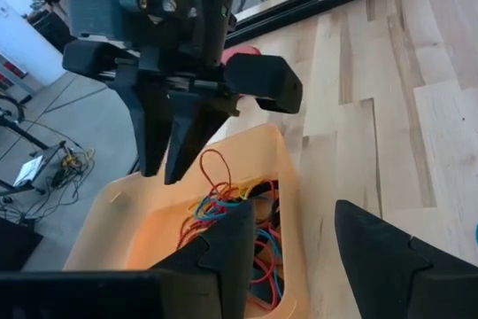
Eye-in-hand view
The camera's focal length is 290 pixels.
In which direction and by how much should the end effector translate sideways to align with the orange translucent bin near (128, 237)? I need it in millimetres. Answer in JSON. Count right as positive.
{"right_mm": -199}
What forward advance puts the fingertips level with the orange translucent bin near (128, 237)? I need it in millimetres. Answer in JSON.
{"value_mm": 225}
